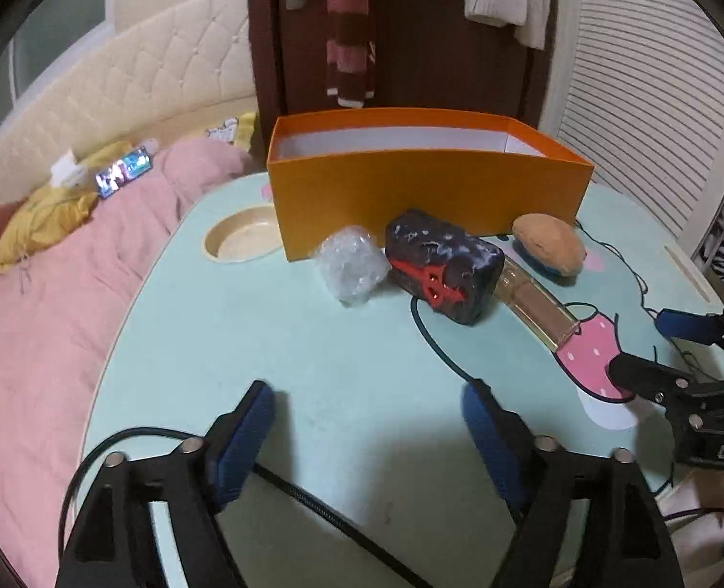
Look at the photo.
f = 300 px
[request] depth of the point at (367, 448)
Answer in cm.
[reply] 10.5 centimetres
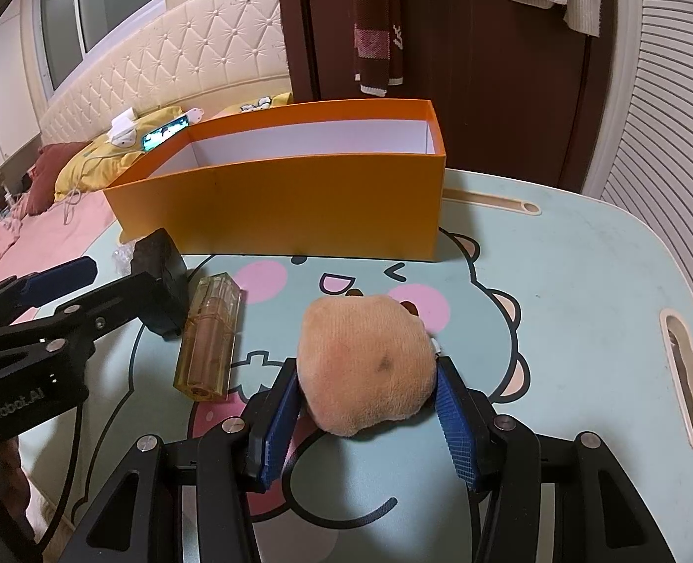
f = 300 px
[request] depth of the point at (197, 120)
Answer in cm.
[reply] 72.0 centimetres
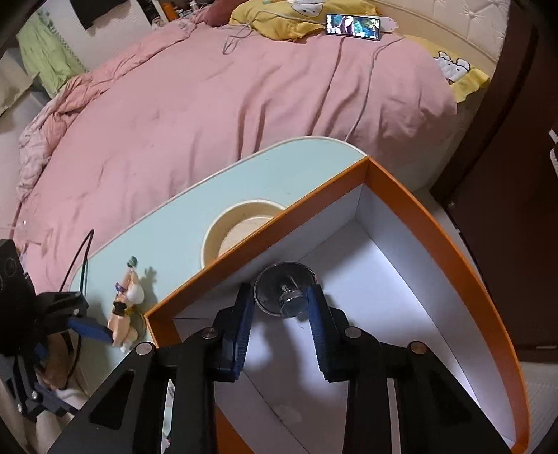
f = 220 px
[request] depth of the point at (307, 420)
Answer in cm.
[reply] 10.4 centimetres
